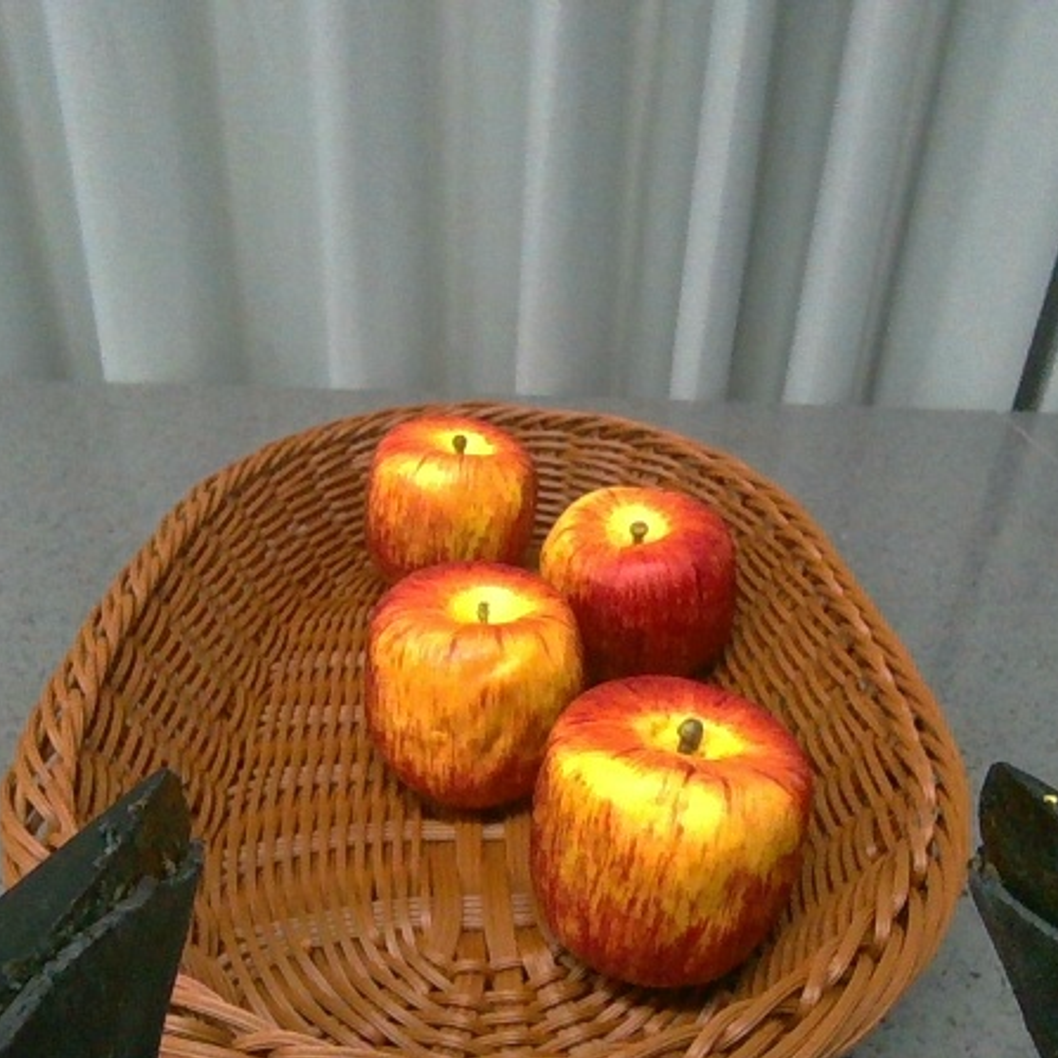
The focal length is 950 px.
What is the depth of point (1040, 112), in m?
0.570
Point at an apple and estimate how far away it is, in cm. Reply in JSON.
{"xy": [675, 791], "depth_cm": 20.3}
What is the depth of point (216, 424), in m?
0.604
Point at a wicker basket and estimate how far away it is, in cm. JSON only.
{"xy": [375, 983], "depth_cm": 23.6}
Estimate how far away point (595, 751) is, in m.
0.213
